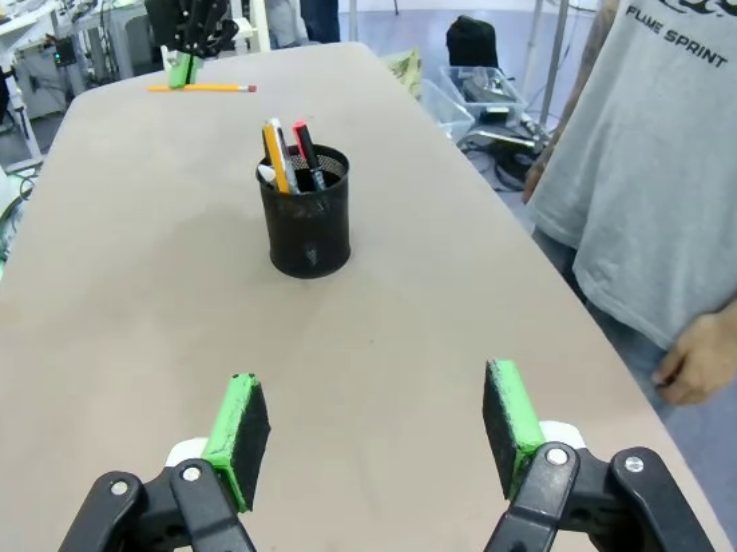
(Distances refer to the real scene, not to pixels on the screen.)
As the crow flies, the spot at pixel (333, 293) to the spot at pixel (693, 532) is 38.6 centimetres.
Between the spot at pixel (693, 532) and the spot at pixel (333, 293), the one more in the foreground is the spot at pixel (693, 532).
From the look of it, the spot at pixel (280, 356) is 38.9 centimetres from the camera.
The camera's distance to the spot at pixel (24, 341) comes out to 38.6 centimetres.
